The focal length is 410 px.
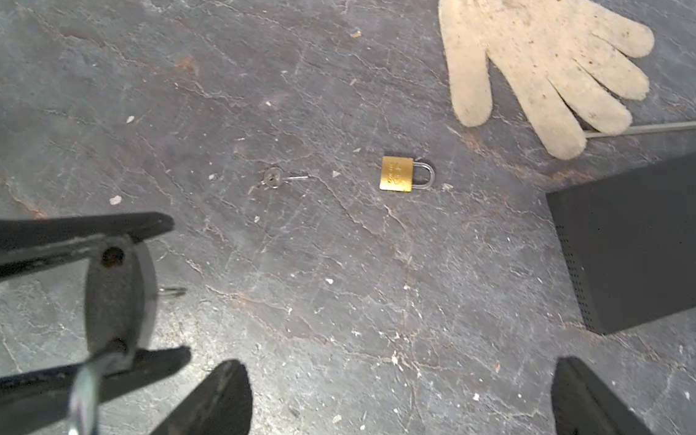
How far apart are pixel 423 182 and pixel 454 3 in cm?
14.5

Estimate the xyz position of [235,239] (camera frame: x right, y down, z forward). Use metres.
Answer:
(-0.083, 0.013, 0.332)

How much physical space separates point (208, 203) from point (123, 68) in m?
0.126

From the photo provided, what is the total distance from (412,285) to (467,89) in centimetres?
15.2

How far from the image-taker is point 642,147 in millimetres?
308

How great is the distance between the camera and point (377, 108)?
0.328 m

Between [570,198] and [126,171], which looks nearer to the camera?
[570,198]

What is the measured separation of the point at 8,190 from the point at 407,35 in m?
0.327

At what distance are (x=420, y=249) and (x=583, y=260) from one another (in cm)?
11.9

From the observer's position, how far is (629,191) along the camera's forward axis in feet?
0.933

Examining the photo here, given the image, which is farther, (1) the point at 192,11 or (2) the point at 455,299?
(1) the point at 192,11

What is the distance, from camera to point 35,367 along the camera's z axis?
337 mm

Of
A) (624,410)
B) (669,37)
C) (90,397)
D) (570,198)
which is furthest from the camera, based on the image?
(669,37)

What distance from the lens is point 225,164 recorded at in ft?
1.103

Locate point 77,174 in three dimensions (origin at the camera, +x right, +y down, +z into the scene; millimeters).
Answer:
(-204, -34, 345)

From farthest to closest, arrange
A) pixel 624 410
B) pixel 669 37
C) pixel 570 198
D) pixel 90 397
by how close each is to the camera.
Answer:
pixel 669 37 > pixel 570 198 > pixel 90 397 > pixel 624 410

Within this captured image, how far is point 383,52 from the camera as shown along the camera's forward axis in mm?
330

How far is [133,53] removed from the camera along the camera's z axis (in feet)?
1.140

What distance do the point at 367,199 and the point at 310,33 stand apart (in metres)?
0.139

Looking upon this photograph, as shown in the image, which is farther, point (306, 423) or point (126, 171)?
point (126, 171)

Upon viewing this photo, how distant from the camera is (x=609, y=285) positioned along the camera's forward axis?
28.3 centimetres

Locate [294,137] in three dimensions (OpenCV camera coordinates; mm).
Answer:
(-41, -62, 333)

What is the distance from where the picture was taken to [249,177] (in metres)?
0.334
